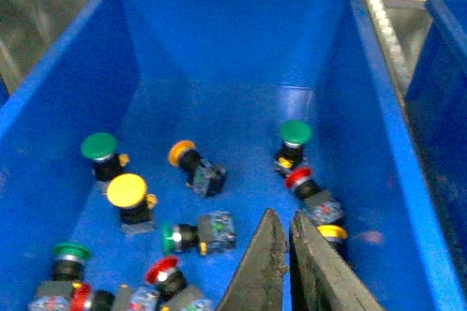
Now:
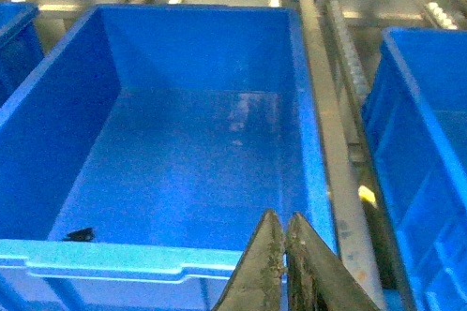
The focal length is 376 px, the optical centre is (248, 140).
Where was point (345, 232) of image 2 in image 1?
hidden
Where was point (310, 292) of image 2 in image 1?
on the gripper
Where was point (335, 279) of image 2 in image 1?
on the gripper
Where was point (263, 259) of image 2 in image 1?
on the gripper
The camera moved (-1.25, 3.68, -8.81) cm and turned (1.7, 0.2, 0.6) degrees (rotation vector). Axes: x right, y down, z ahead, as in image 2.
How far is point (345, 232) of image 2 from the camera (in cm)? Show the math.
In image 1: hidden, so can't triangulate
Depth ≈ 44.6 cm
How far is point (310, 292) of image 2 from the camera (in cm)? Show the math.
In image 1: it moves with the camera, so can't triangulate
Depth ≈ 7.4 cm
